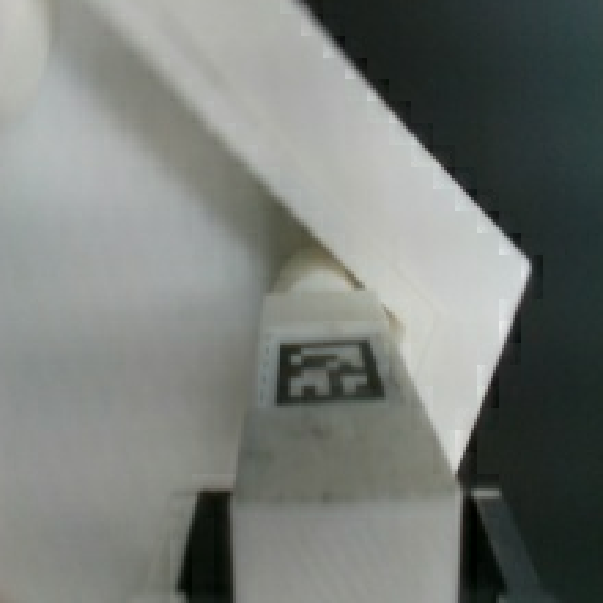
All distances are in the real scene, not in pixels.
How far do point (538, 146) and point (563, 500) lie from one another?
0.08m

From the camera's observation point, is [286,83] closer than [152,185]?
Yes

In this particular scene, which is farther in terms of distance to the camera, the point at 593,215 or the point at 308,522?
the point at 593,215

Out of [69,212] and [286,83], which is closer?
[286,83]

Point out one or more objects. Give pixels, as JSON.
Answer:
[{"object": "leg", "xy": [335, 431]}]

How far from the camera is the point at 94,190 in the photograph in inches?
5.71

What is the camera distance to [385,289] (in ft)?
0.41

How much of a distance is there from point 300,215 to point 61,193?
8.3 cm

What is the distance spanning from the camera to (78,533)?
0.530 ft

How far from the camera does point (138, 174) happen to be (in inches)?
5.70

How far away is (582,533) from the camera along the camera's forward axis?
0.559 feet

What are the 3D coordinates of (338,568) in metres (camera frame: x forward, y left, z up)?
(0.065, -0.006, -0.022)

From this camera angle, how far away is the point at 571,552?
6.74 inches

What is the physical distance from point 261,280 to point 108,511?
7.5 centimetres

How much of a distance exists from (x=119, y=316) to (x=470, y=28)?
131 mm

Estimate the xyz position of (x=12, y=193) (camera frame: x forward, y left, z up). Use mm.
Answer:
(144, 96, 20)

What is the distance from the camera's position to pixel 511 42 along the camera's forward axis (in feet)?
0.47

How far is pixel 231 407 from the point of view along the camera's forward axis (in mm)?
157
